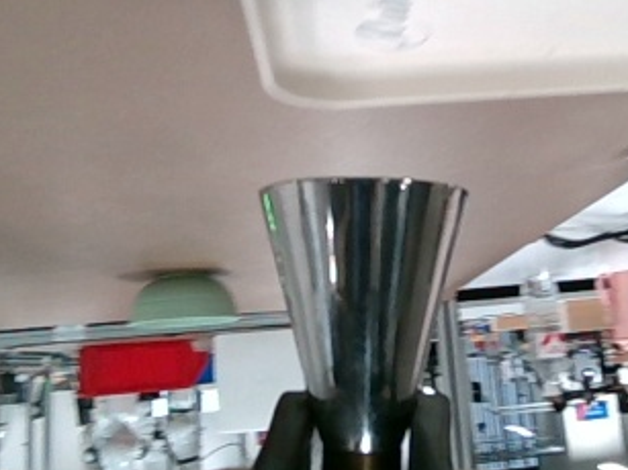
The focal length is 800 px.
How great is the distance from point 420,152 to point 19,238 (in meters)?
0.367

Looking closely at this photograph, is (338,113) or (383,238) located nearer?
(383,238)

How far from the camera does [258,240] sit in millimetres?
765

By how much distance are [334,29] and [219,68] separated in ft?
0.199

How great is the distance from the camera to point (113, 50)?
0.981ft

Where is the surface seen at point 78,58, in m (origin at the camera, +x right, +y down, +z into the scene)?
(-0.087, -0.067, 0.305)

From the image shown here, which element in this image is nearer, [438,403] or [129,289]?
[438,403]

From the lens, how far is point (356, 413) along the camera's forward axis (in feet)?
0.477

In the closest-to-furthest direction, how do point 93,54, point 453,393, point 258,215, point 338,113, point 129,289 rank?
point 93,54 < point 338,113 < point 258,215 < point 129,289 < point 453,393

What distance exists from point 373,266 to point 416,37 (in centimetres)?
17.6

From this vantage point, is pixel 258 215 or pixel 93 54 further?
pixel 258 215

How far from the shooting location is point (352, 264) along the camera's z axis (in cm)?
14.0

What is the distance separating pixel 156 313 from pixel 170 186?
46.5 cm

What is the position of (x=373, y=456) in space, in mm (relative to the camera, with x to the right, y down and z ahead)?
(11, 40, 145)

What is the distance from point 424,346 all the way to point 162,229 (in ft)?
1.815

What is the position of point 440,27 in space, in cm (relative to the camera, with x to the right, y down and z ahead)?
(4.7, -7.7, 28.7)

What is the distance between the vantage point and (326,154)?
46.5 centimetres

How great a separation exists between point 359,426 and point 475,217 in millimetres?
578

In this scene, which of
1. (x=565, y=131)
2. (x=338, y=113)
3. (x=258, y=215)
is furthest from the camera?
(x=258, y=215)

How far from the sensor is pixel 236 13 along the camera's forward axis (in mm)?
270

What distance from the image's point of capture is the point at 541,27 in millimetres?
291

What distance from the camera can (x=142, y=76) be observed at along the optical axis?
1.073 feet

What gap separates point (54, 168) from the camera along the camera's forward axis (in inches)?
18.32
